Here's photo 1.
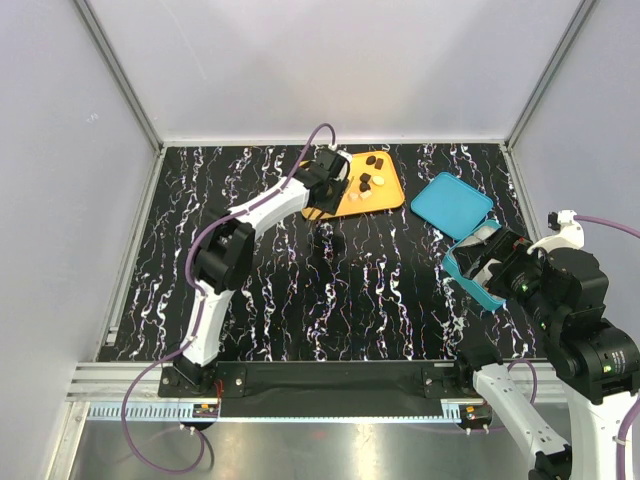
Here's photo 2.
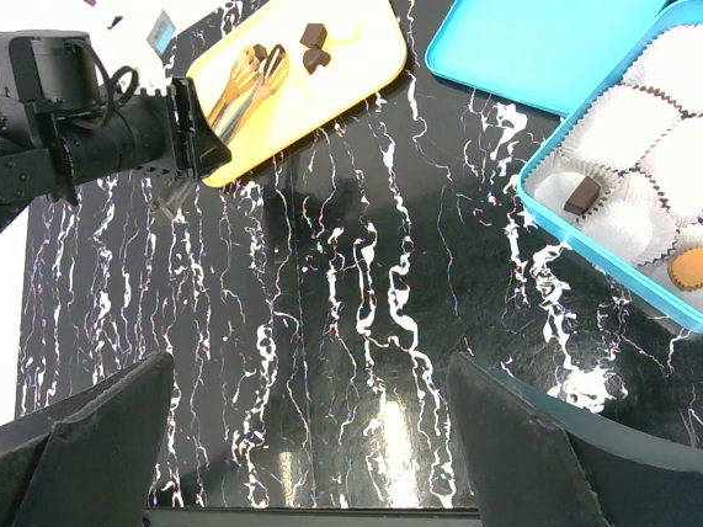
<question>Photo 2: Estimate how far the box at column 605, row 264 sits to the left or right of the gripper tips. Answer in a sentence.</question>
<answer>The lateral move that lines the hand up with the box at column 605, row 264 is 233 millimetres right.</answer>
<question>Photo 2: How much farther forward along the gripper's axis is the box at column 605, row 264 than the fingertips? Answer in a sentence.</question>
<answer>Measured along the approach axis, the fingertips are short of the box at column 605, row 264 by 184 millimetres.</answer>
